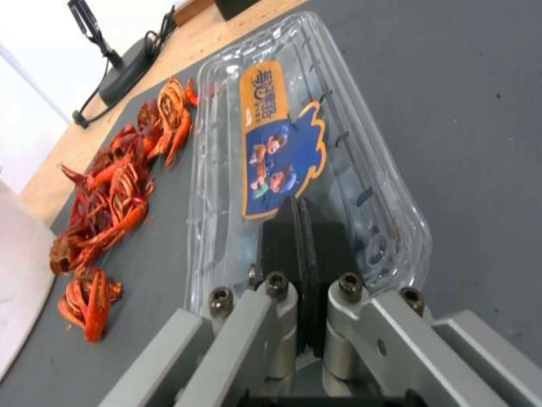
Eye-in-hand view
As for the point at (214, 237) and the point at (33, 145), the farther away is the point at (33, 145).
As for the point at (43, 262) and the point at (379, 180), the farther away is the point at (43, 262).
As for the point at (53, 373) and the point at (428, 49), the farther away is the point at (53, 373).
